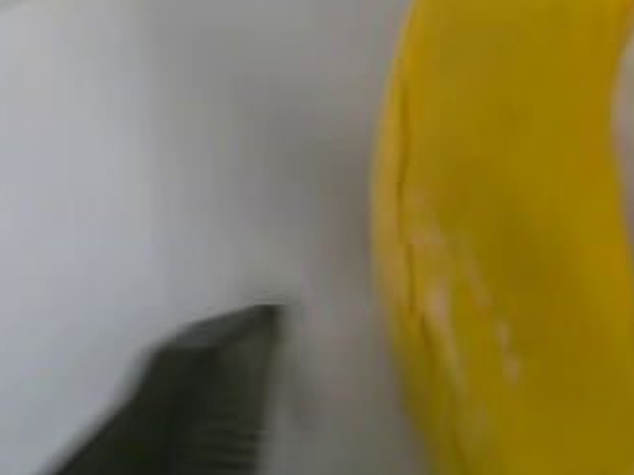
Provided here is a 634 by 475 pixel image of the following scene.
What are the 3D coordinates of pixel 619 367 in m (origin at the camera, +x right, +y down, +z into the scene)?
(0.029, 0.013, 0.071)

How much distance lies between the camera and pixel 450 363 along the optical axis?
7.4cm

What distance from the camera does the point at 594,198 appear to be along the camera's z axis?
79mm

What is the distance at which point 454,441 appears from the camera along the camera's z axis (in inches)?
2.88

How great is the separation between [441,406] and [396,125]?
3.2 cm

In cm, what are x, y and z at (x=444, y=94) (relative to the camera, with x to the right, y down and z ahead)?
(1.4, -1.6, 8.4)

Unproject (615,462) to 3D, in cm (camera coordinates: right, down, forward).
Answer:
(2.8, 2.1, 6.8)

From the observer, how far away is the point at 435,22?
0.089m

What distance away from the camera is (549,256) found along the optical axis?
0.245 ft

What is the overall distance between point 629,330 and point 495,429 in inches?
0.68

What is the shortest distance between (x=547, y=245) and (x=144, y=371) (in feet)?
0.136

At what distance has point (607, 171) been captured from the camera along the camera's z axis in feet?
0.271

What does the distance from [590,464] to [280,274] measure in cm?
5.2

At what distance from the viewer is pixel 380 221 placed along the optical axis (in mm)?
85

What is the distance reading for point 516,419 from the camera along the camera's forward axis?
70mm

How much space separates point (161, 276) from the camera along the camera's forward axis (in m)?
0.113
